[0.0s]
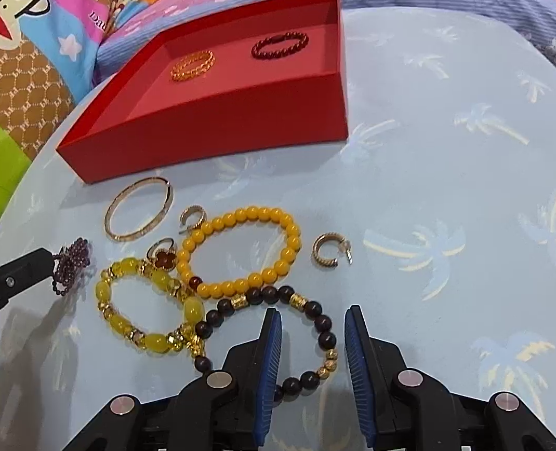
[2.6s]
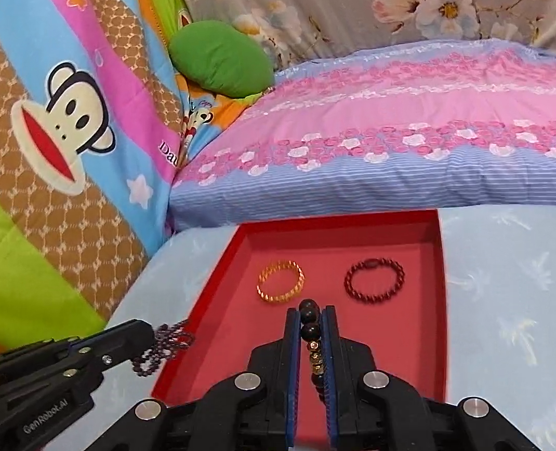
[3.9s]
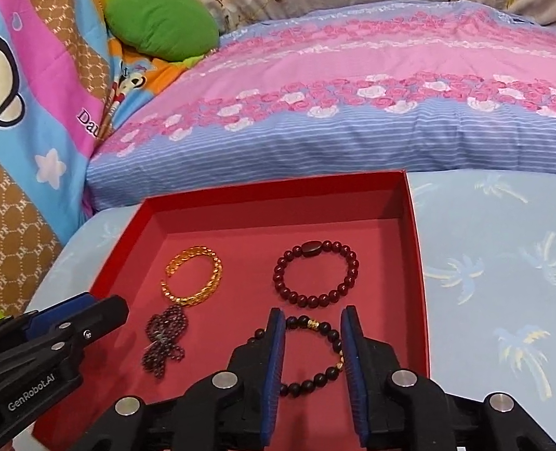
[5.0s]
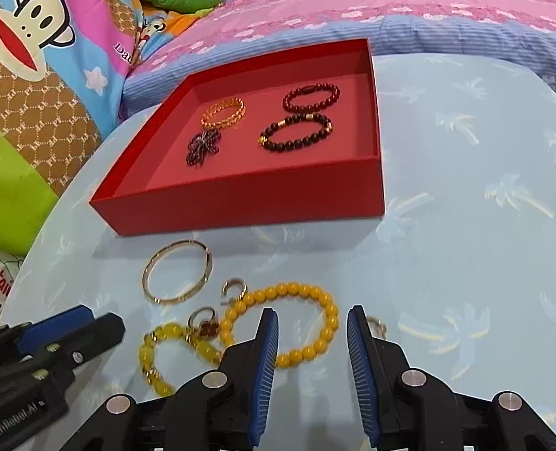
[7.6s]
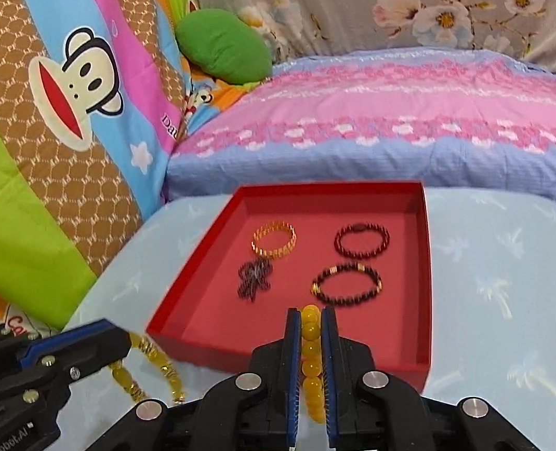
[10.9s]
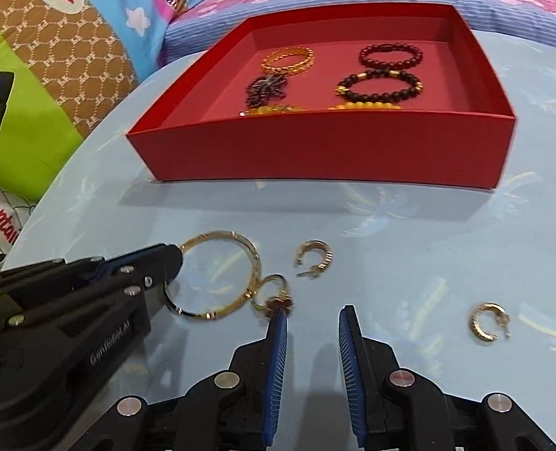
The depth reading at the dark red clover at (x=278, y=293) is 6.1 inches.
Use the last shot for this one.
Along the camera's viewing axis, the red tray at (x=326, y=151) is 6.7 inches out.
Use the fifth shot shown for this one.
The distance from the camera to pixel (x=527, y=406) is 6.4 inches.
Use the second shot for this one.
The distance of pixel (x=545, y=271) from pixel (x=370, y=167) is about 10.7 inches.
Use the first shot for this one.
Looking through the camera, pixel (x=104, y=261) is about 7.9 inches away.
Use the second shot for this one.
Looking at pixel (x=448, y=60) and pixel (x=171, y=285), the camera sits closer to pixel (x=171, y=285).
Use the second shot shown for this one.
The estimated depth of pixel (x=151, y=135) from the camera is 23.2 inches.
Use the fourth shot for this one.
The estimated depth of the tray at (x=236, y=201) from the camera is 8.5 inches.
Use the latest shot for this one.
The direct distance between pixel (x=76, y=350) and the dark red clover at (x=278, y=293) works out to 3.9 inches.
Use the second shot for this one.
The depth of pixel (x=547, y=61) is 25.0 inches.
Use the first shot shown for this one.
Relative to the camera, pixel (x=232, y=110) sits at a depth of 7.4 inches.
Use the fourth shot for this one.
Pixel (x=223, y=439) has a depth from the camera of 2.6 inches.
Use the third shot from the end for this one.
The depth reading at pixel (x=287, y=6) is 23.9 inches.
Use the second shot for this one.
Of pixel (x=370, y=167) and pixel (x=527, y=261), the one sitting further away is pixel (x=370, y=167).
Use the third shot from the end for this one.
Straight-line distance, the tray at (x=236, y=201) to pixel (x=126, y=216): 4.2 inches.
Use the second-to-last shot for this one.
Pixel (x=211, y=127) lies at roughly 28.2 inches from the camera.
